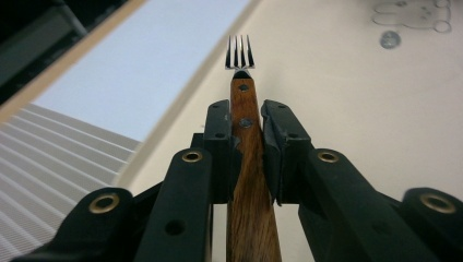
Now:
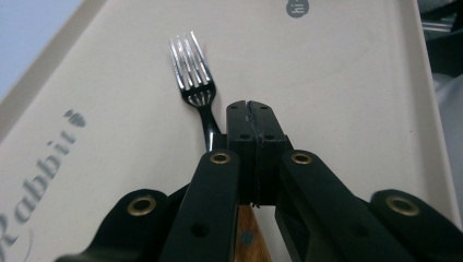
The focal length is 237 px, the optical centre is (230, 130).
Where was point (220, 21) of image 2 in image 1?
[322, 52]
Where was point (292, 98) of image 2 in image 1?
[386, 108]
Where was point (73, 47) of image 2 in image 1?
[213, 67]
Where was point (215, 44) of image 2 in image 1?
[320, 68]
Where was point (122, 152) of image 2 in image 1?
hidden
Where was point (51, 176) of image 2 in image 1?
hidden
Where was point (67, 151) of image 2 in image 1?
hidden
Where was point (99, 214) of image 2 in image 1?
hidden
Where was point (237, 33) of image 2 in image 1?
[337, 60]
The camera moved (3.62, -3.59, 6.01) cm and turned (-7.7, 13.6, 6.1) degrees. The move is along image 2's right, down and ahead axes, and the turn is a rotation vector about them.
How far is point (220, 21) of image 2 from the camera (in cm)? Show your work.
Match in image 1: (322, 52)
Lens distortion: small
Corrected for the turn = (322, 52) rotated by (7.7, -13.6, -6.1) degrees = (255, 14)
Parallax in x = 255 − 220 = 35 px
Pixels from centre = 255 − 230 = 25 px
Depth = (focal length × move right − pixels from centre × move ahead) / parallax = (237 × 3.62 − 25 × 6.01) / 35 = (857.94 − 150.25) / 35 = 707.69 / 35 = 20.2 cm
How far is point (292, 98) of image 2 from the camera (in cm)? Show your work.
Match in image 1: (386, 108)
Lens distortion: small
Corrected for the turn = (386, 108) rotated by (7.7, -13.6, -6.1) degrees = (313, 67)
Parallax in y = 67 − 98 = -31 px
Pixels from centre = 67 − 130 = -63 px
Depth = (focal length × move down − pixels from centre × move ahead) / parallax = (237 × (-3.59) − (-63) × 6.01) / (-31) = (-850.83 − (-378.63)) / (-31) = -472.2 / (-31) = 15.2 cm
